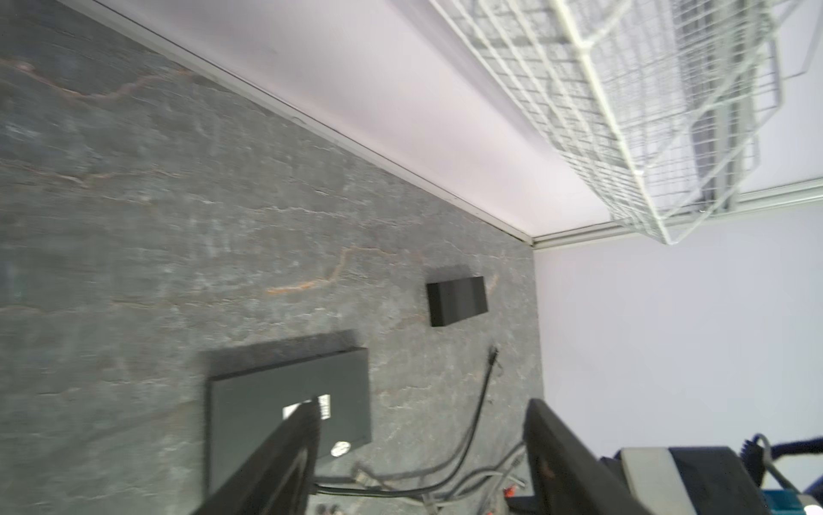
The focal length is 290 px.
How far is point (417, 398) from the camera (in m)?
0.431
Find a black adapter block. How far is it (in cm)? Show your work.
Pixel: (457, 301)
Opposite edges: (454, 279), (460, 320)
Size in pixels = √((460 − 454)² + (320 − 279)²) = 41 px
Actual size ≈ 6.6 cm
Distance = focal length × actual size / size in pixels = 290 × 6.6 / 41 = 46.7 cm
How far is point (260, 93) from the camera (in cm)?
33.0
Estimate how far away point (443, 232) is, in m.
0.537
